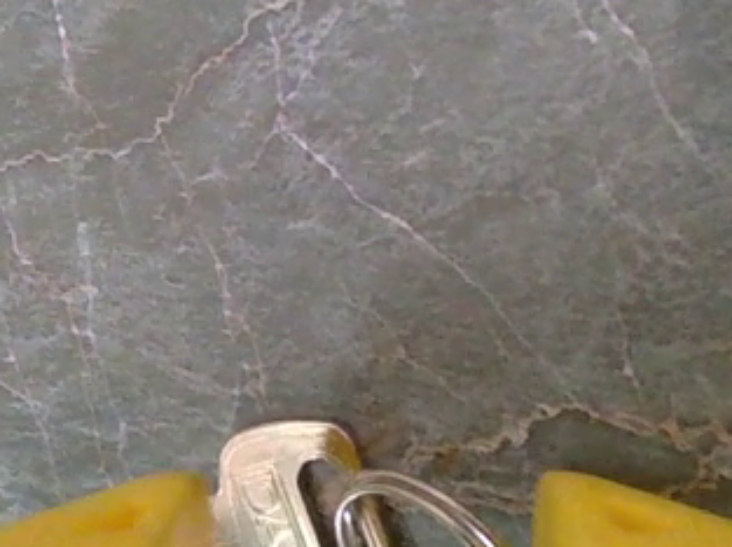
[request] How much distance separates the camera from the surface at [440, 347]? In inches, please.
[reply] 4 in.
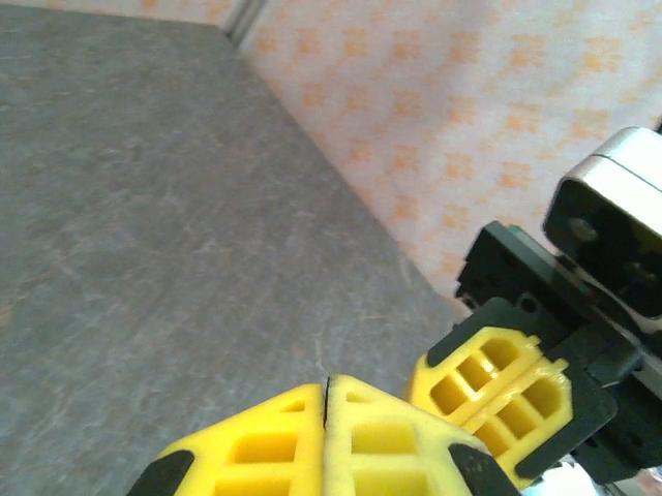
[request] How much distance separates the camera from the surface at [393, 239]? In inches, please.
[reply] 30 in.
